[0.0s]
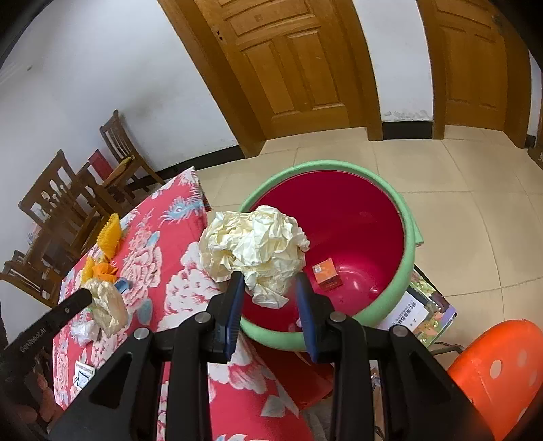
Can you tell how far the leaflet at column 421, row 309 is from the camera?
about 30.6 cm

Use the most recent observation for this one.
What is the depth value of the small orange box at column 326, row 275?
about 40.1 cm

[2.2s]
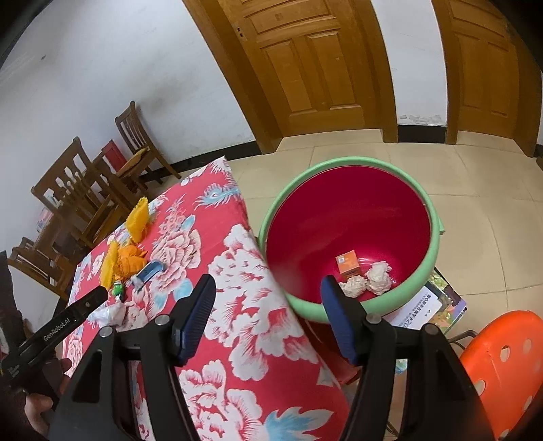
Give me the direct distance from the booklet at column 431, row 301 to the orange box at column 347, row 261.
about 21.7 cm

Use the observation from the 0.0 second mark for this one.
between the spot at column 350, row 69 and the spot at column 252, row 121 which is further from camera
the spot at column 252, row 121

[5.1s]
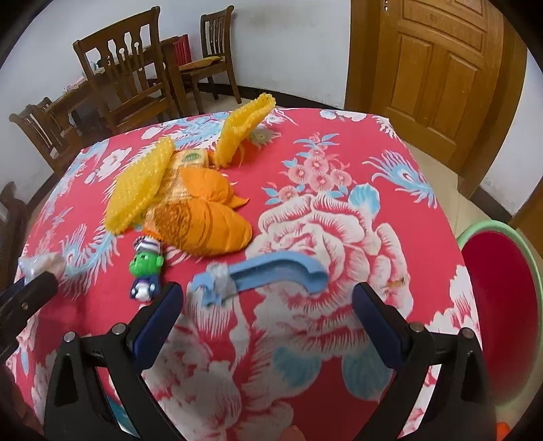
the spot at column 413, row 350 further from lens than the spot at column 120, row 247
no

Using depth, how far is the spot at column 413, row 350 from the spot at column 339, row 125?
about 25.5 cm

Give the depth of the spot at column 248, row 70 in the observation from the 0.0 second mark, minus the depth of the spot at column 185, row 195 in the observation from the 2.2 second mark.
73.9 cm

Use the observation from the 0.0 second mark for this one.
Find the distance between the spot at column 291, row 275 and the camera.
about 10.5 cm

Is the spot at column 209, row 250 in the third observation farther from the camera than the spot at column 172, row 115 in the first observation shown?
no

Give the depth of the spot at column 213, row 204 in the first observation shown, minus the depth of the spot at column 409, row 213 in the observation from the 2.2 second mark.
106.0 cm

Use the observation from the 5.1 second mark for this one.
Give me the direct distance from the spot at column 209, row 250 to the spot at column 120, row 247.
about 9.6 cm

